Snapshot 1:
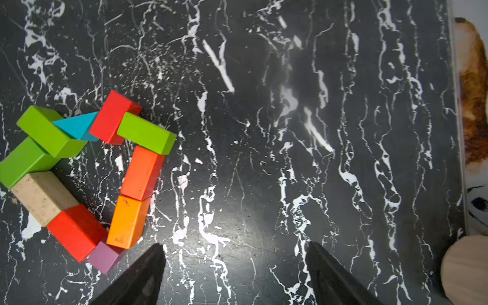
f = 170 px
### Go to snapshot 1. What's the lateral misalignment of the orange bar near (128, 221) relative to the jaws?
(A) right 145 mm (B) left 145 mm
B

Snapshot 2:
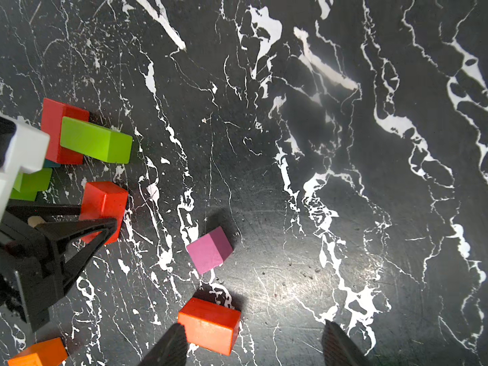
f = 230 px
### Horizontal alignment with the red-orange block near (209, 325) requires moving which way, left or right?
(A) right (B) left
B

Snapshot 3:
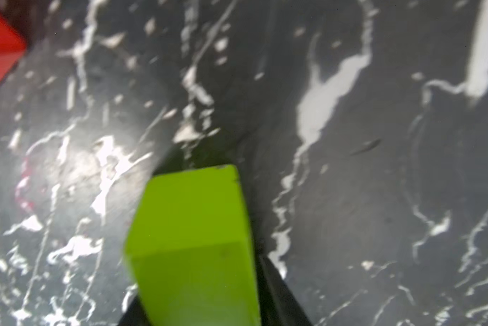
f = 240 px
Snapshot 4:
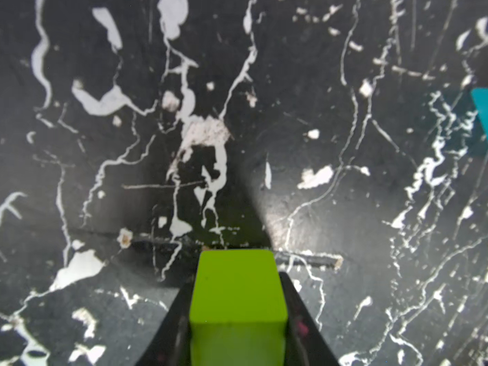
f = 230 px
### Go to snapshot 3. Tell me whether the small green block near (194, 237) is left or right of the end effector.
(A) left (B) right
A

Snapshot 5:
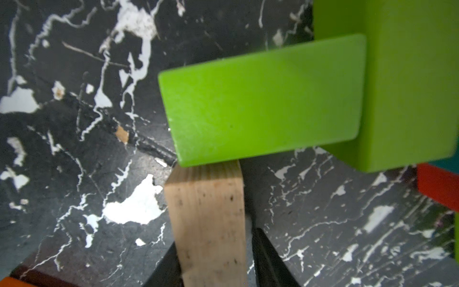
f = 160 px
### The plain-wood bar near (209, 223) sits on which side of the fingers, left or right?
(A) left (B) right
A

